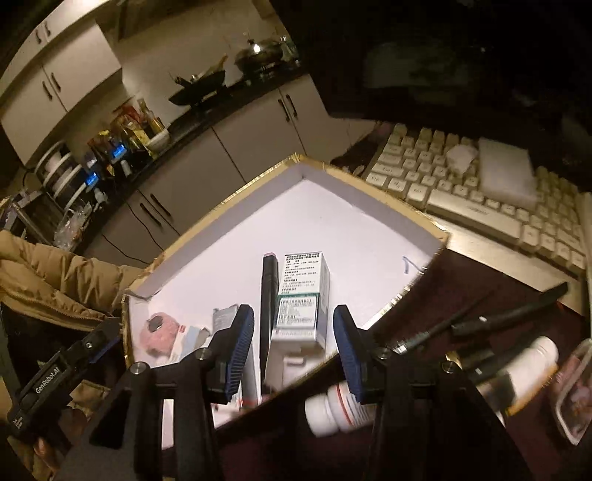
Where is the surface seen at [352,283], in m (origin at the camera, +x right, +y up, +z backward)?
(0.051, -0.029, -0.197)

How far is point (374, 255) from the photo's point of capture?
0.206 meters

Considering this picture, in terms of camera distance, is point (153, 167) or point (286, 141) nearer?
point (153, 167)

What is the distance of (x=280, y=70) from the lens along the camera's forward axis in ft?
3.287

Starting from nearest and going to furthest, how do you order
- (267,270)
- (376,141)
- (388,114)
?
(267,270)
(388,114)
(376,141)

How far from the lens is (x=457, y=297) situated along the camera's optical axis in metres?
0.155

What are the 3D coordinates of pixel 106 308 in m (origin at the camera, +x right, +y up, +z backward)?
(-0.396, -0.119, -0.350)

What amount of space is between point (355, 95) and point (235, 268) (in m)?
0.279

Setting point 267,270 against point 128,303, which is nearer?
point 267,270

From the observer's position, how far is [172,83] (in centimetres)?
90.2

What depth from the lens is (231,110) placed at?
799 millimetres

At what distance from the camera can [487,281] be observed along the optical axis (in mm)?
148

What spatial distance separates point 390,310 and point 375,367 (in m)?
0.075

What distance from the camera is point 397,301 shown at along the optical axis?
5.31 inches

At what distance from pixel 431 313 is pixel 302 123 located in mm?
1146

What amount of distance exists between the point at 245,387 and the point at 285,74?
1.221 meters

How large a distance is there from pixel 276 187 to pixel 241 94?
873 millimetres

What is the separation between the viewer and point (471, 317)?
5.31 inches

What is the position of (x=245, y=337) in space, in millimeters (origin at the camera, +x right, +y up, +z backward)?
(-23, -40, -100)

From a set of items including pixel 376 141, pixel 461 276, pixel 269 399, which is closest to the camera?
pixel 269 399

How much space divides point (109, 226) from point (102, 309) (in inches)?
19.00

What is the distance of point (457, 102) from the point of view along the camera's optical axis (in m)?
0.163

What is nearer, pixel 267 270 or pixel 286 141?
pixel 267 270
